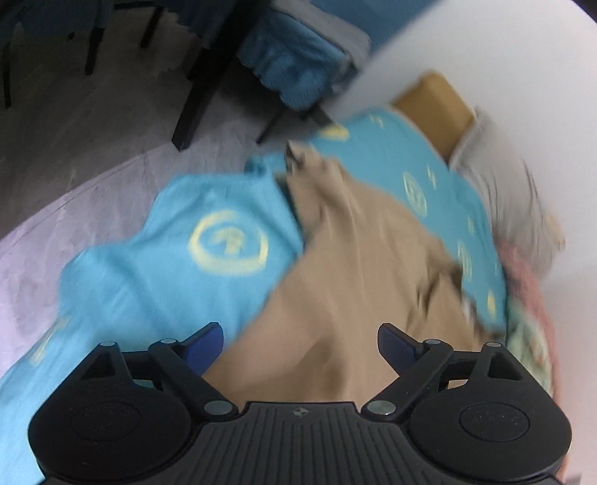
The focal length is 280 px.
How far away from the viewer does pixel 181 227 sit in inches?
8.36

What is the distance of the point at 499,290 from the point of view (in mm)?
678

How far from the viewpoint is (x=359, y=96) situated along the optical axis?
95.7 cm

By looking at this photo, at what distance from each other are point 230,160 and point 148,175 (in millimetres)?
257

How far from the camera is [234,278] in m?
0.207

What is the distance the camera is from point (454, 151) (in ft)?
2.422

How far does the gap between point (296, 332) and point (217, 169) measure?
0.651 m

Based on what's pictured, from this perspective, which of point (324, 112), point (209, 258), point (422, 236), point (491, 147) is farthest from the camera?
point (324, 112)

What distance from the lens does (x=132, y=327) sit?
15.6cm

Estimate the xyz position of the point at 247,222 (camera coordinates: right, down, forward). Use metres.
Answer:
(-0.047, -0.032, 0.238)

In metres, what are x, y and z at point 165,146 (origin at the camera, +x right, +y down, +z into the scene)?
(-0.377, -0.316, 0.659)

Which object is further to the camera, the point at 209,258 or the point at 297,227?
the point at 297,227

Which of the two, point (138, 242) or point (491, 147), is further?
point (491, 147)

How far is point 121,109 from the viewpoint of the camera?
60.3 centimetres

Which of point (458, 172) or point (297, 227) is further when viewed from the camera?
point (458, 172)

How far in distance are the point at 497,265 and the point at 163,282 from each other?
2.983ft

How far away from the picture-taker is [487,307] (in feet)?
1.846

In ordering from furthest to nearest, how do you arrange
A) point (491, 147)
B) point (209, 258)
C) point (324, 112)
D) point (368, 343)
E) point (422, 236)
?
point (324, 112) → point (491, 147) → point (422, 236) → point (368, 343) → point (209, 258)

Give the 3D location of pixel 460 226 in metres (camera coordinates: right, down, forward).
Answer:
(0.392, -0.082, 0.599)

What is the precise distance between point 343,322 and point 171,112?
2.700 ft

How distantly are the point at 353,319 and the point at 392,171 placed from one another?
32.3 cm

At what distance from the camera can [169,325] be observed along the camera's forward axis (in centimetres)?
16.8

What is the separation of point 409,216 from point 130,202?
593 mm
